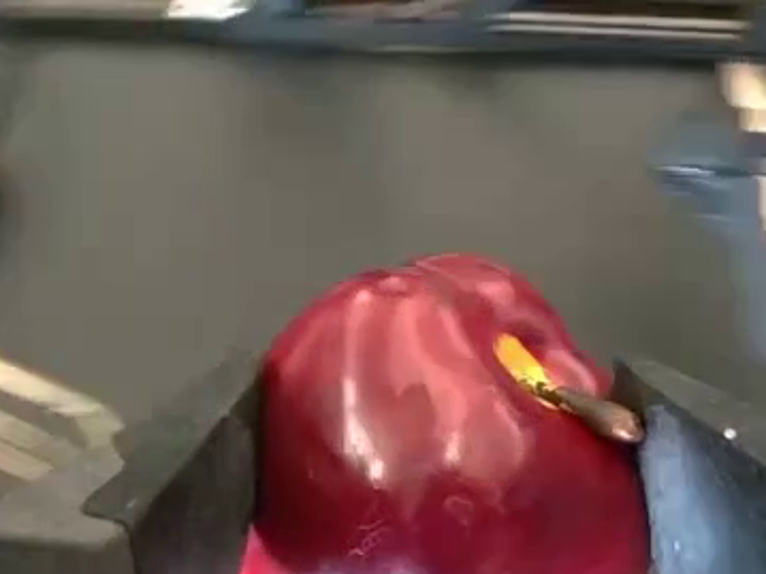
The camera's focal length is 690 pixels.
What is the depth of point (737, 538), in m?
0.07
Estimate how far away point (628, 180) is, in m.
0.46
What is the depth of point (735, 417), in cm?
8.1
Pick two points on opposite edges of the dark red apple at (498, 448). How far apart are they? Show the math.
Real size ≈ 5.1 cm
Opposite edges: (263, 448), (628, 448)
Size in pixels = 628 - 263 = 365 px
